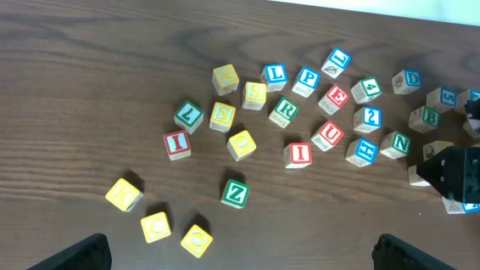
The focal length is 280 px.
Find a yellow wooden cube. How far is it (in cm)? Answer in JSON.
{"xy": [155, 225], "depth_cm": 33.6}
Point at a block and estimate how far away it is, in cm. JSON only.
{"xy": [197, 240], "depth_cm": 33.9}
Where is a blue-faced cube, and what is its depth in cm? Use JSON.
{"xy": [274, 77], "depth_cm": 41.2}
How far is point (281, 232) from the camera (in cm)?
38.9
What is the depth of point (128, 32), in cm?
42.6
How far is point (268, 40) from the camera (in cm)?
46.3
